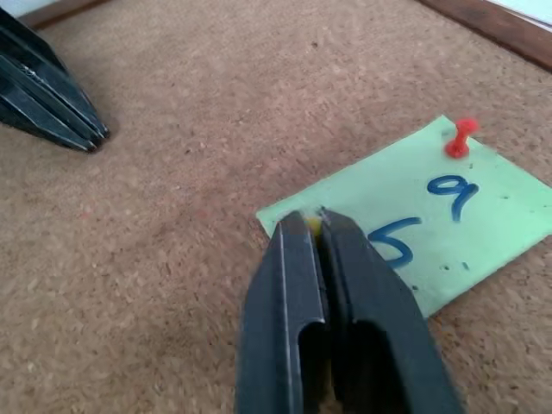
farther-by pixel <161, 34> vs pixel <346, 46> - 0.023m
estimated depth of pixel <263, 53> - 0.158m
the small light green paper note at <431, 234> camera range - 0.101m
